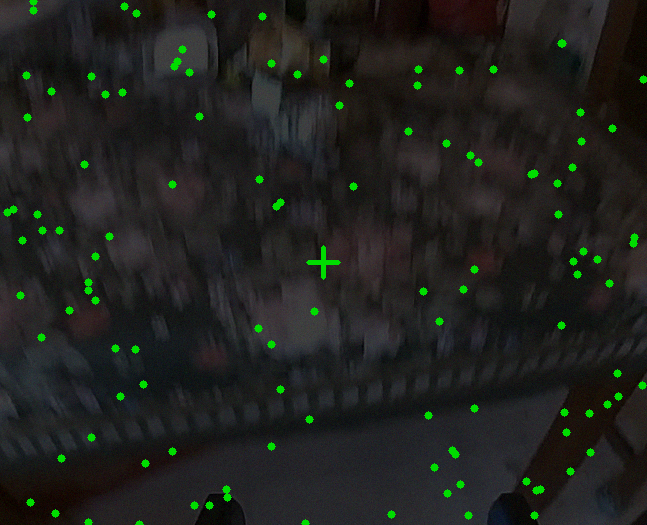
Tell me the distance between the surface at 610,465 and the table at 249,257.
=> About 96.4 cm.
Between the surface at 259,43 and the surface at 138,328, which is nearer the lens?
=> It's the surface at 138,328.
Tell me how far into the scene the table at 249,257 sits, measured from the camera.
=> About 39.3 cm.
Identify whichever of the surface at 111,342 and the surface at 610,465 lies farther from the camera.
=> Probably the surface at 610,465.
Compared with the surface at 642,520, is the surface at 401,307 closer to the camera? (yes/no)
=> yes
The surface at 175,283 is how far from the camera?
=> It's 37.7 cm away.
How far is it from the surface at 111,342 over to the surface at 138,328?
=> Roughly 1.9 cm in a straight line.
